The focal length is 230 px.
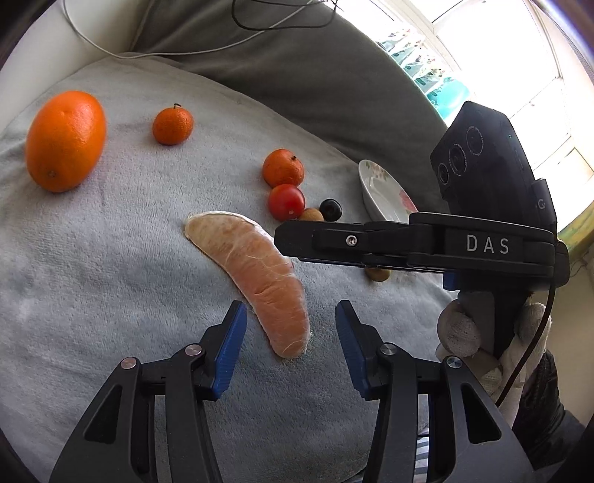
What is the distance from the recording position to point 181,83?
0.21 m

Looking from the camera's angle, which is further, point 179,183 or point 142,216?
point 179,183

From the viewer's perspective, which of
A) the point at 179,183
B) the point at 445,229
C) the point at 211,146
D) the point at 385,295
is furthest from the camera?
the point at 385,295

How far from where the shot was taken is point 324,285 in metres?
0.18

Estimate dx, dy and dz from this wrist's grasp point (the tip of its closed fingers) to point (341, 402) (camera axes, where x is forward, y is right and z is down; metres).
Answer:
(0.001, 0.035, 0.075)

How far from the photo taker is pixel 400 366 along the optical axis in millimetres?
65

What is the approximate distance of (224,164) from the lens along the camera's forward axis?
186 millimetres

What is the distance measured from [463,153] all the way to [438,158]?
3.8 cm

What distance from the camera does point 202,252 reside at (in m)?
0.13

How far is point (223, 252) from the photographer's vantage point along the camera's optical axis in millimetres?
136

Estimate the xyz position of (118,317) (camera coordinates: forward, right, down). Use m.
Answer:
(0.085, -0.086, 0.035)

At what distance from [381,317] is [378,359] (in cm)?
14.7

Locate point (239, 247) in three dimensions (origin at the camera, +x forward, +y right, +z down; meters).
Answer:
(0.137, -0.033, 0.000)

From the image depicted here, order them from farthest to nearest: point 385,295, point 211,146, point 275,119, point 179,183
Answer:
1. point 275,119
2. point 385,295
3. point 211,146
4. point 179,183

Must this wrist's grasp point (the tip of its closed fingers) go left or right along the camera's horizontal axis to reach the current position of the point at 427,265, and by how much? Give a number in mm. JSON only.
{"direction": "right", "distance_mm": 46}

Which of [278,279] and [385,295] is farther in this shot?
[385,295]

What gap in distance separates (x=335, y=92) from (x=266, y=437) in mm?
419

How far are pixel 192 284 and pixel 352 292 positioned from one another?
0.451 ft

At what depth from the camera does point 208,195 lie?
0.527ft

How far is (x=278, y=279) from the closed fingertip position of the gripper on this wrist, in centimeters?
1.8

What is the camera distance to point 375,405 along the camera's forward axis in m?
0.14

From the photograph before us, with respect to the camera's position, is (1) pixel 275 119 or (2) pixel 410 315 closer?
(2) pixel 410 315

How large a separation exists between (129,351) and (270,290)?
3.48 inches

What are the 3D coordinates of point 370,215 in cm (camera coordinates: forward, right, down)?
(29.5, 10.6, -4.3)

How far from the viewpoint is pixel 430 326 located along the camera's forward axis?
0.26 metres

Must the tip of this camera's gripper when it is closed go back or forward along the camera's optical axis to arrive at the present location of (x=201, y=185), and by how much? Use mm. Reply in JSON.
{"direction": "forward", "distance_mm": 30}

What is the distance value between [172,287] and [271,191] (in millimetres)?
111
